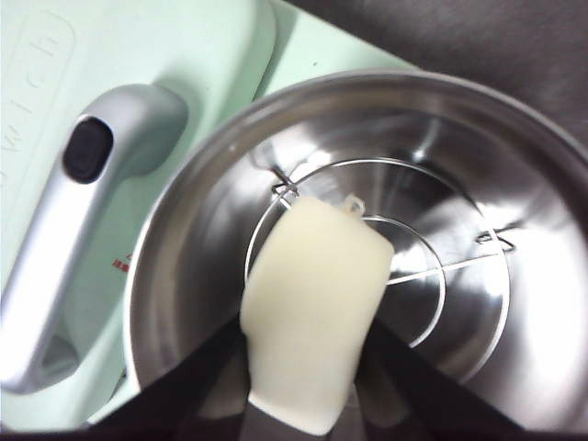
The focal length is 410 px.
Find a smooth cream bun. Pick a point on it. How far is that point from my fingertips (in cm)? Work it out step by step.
Where the fingertips would meet: at (304, 318), depth ≈ 12.3 cm
Smooth cream bun: at (312, 318), depth ≈ 10.1 cm
Ahead = object depth - fingertip depth = 10.1 - 12.3 = -2.2 cm
Right of the fingertips ≈ 0.2 cm
Down from the fingertips ≈ -0.5 cm
Distance = √(ahead² + right² + down²) = √((-2.2)² + 0.2² + (-0.5)²) = 2.3 cm
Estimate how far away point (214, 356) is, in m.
0.090
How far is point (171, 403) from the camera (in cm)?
7.4
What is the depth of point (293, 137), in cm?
16.0
